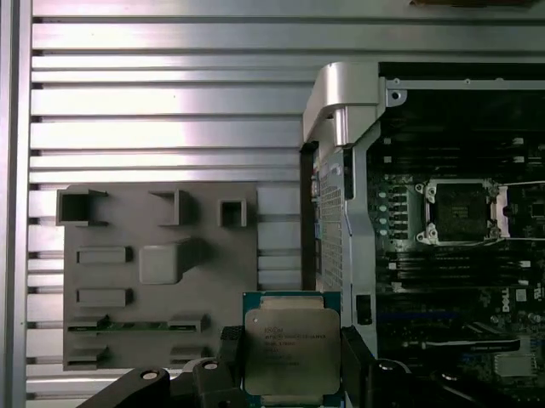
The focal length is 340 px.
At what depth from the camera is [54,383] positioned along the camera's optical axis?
379mm

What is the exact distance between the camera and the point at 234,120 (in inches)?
15.66

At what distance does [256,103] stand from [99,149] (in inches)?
7.57

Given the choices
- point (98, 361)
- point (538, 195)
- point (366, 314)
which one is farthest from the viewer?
point (538, 195)

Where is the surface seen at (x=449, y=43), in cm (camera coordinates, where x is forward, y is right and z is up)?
(40.7, 21.7, 20.0)

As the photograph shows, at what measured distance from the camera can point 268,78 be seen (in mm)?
400

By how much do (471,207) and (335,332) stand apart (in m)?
0.307

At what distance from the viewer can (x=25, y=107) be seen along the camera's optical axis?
0.393 m

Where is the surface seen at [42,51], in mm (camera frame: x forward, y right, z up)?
(398, -272, 186)

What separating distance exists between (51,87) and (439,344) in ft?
1.638

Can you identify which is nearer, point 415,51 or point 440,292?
point 440,292

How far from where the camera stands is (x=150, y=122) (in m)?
0.395

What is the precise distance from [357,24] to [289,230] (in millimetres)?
263

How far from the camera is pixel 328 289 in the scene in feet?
0.991

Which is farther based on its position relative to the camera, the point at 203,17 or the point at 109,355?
the point at 203,17

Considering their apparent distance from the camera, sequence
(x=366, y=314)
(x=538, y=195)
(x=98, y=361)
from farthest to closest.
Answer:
(x=538, y=195)
(x=98, y=361)
(x=366, y=314)

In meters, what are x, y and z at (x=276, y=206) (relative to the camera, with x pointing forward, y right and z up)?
(0.394, 0.006, 0.002)

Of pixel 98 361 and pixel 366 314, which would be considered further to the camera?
pixel 98 361

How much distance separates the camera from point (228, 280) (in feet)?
1.259

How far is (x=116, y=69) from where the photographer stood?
0.397 m

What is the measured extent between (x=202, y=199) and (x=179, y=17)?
22.2 cm

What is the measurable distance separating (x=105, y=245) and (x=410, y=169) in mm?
355

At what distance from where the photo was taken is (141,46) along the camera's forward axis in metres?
0.399
